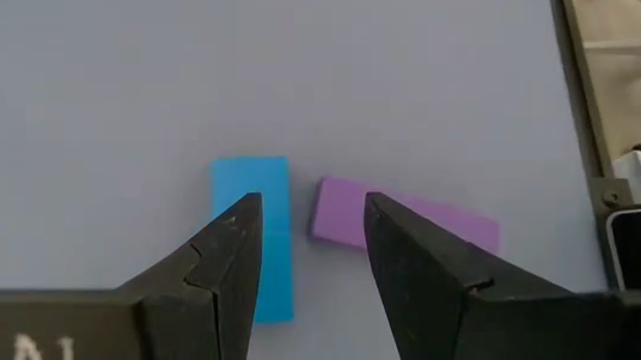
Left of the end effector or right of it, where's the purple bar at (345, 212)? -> Right
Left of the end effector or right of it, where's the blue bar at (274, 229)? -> Left
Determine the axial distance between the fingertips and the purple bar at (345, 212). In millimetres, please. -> ~30 mm
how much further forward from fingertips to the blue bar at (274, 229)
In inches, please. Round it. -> ~1 in
